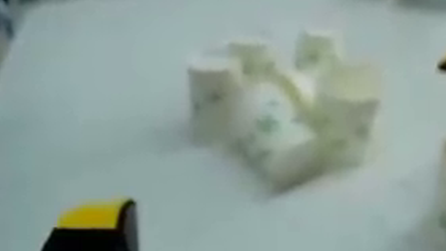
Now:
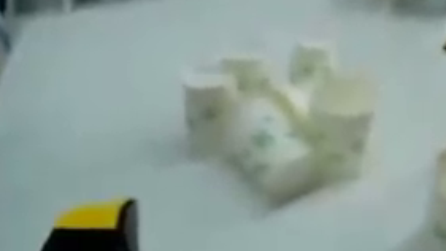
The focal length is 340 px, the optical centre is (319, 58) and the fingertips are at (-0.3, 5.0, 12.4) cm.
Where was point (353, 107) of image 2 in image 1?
[359, 93]
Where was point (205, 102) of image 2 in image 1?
[210, 86]
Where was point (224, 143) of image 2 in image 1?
[229, 127]
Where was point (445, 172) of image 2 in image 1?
out of view
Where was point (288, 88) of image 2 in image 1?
[293, 73]
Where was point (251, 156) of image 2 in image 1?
[256, 141]
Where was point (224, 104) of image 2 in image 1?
[229, 88]
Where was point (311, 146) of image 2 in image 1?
[316, 132]
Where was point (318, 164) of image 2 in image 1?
[321, 150]
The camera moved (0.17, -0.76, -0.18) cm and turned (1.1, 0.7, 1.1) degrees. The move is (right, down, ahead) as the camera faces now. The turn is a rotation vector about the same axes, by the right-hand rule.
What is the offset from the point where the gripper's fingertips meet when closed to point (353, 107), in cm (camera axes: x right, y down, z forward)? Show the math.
In image 1: (359, 93)
Lens distortion: small
With the camera's turn undone = (359, 93) rotated by (-1.1, -0.7, -1.1) degrees = (356, 99)
Shift in y = 99 - 107 = -8 px, too small to triangulate
Depth: about 30.0 cm
Right of the camera = (x - centre x) * depth / focal length = (353 - 319) * 30.0 / 340 = 3.0 cm
Down from the camera = (y - centre y) * depth / focal length = (107 - 58) * 30.0 / 340 = 4.3 cm
Offset = (right, down, depth) - fingertips = (3.0, 4.3, 30.0) - (-0.3, 5.0, 12.4) = (3.3, -0.7, 17.6) cm
Between the fingers? no
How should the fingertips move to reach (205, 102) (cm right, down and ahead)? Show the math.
In image 1: (210, 86)
Lens distortion: small
With the camera's turn undone = (210, 86) rotated by (-1.1, -0.7, -1.1) degrees = (206, 95)
Shift in y = 95 - 102 = -7 px, too small to triangulate
Depth: about 31.9 cm
Right of the camera: about -11.2 cm
Down from the camera: about 4.3 cm
Offset = (right, down, depth) - fingertips = (-11.2, 4.3, 31.9) - (-0.3, 5.0, 12.4) = (-10.9, -0.7, 19.5) cm
Between the fingers? no
